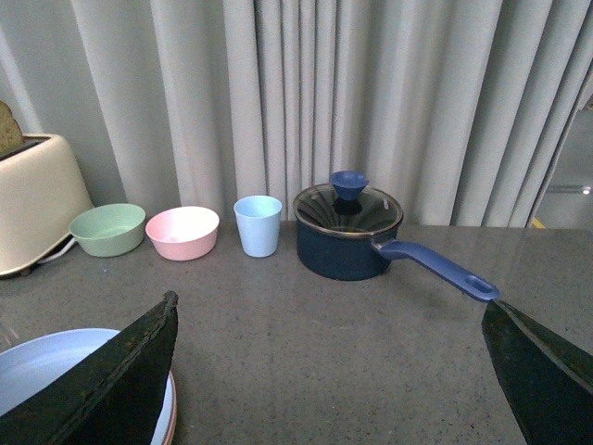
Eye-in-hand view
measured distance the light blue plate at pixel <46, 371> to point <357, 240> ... 39 centimetres
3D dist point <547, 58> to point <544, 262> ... 32 centimetres
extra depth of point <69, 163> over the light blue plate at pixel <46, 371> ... 24 centimetres
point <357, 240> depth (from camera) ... 51 centimetres
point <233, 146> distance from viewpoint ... 67 centimetres
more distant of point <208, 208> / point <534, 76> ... Point <208, 208>
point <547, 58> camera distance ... 54 centimetres
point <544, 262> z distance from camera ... 61 centimetres
